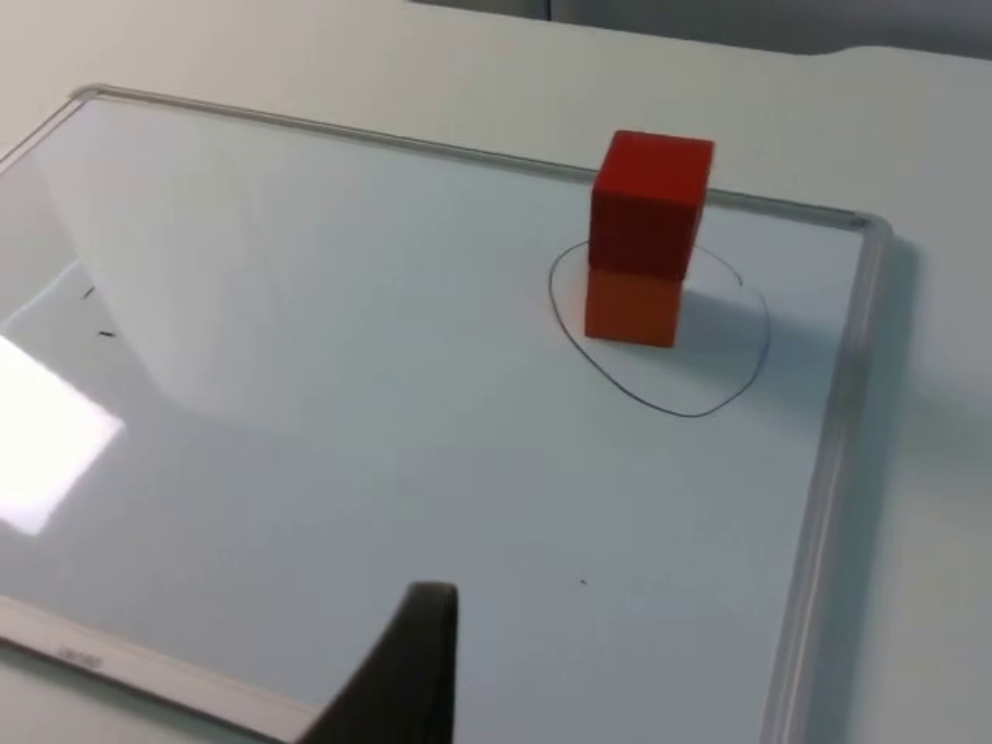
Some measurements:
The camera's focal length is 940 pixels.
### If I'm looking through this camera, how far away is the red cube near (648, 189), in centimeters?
44.0 cm

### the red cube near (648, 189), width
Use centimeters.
5.1 cm

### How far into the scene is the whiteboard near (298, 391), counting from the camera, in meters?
0.505 m

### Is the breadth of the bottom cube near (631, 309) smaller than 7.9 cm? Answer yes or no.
yes

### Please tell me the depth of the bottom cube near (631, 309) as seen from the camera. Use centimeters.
49.3 cm

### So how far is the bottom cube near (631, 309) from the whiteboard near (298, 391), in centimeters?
18.2 cm

